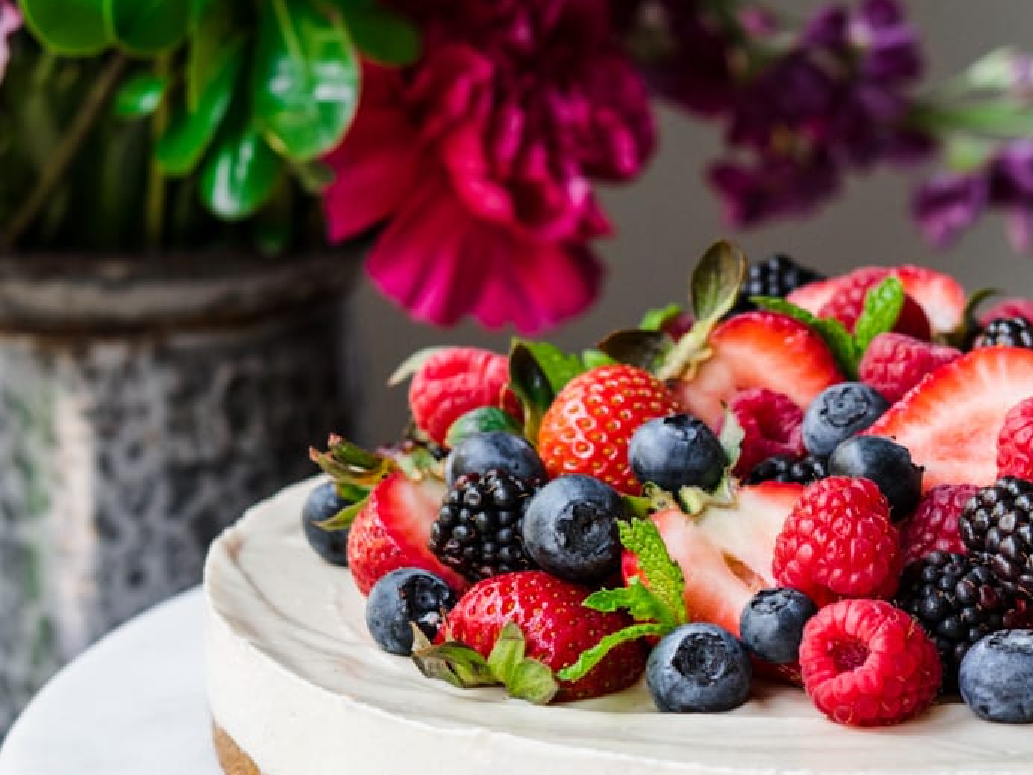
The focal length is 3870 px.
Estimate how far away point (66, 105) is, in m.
0.85
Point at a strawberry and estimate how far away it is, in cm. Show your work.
Position in the image: (547, 629)
Endpoints: (460, 598), (642, 668)
Size in the image = √((642 - 460)² + (668 - 598)²) = 195 px
True size ≈ 3.3 cm
Depth = focal length · true size / size in the image = 3870 · 3.3 / 195 = 65.5 cm
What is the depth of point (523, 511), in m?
0.68
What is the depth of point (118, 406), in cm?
86.2
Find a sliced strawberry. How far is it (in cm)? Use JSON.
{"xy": [968, 412], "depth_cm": 70.4}
